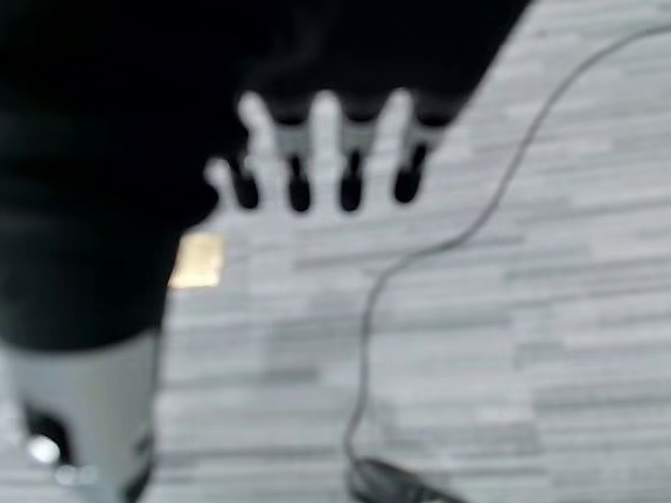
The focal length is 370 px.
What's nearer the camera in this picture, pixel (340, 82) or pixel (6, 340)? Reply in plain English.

In the depth comparison of pixel (340, 82) and pixel (6, 340), the closer one is pixel (340, 82).

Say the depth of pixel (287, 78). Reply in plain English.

The camera's distance to pixel (287, 78) comes out to 9.6 cm.

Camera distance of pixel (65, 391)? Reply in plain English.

Seen from the camera, pixel (65, 391) lies at a depth of 16.3 cm.

